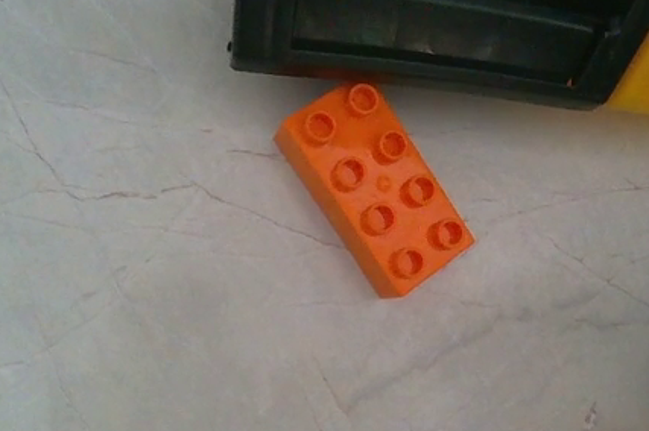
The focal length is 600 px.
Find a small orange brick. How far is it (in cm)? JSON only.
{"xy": [347, 146], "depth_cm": 17.8}
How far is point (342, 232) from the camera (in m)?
0.19
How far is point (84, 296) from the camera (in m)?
0.17
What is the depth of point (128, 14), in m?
0.18
